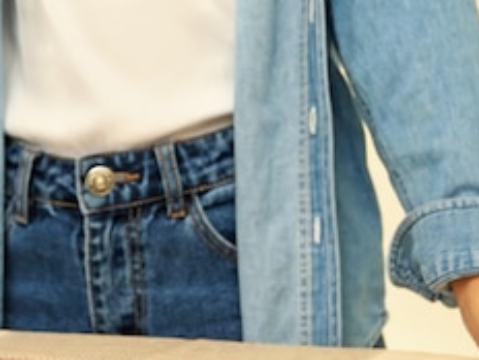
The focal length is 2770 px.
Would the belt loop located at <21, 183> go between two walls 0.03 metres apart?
Yes

